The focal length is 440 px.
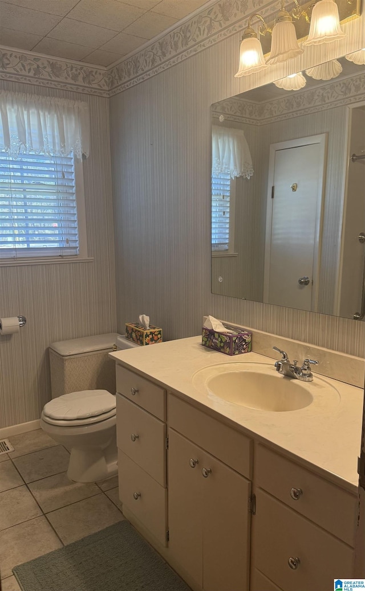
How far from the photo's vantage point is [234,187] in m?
2.10

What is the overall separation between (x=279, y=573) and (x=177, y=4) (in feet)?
7.70

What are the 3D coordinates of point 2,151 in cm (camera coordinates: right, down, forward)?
(-110, -89, 272)

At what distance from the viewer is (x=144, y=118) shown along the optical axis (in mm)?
2725

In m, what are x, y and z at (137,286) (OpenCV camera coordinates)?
(-0.30, -0.06, 2.98)

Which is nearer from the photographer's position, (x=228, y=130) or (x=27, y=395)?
(x=228, y=130)

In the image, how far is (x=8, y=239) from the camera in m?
2.83

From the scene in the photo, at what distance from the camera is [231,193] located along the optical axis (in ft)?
6.97

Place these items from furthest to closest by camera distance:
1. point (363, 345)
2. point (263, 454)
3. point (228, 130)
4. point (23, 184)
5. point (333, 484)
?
point (23, 184) → point (228, 130) → point (363, 345) → point (263, 454) → point (333, 484)

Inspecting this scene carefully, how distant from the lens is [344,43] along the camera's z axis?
5.14ft

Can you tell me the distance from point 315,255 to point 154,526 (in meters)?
1.29

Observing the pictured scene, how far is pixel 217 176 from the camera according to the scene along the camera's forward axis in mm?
2184

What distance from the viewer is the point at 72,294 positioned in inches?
123

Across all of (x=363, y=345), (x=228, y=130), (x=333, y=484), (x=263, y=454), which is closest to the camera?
(x=333, y=484)

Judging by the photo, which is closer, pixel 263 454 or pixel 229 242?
pixel 263 454

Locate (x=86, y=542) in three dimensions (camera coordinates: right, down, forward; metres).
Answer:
(-0.43, 1.10, 1.99)

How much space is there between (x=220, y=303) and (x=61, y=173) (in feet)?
4.86

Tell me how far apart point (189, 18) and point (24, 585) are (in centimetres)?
267

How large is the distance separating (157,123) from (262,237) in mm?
1115

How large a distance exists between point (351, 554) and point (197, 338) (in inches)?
53.2

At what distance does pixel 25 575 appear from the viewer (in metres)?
1.80

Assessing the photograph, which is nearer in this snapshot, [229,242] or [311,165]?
[311,165]

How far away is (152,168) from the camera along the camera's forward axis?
2.70 meters
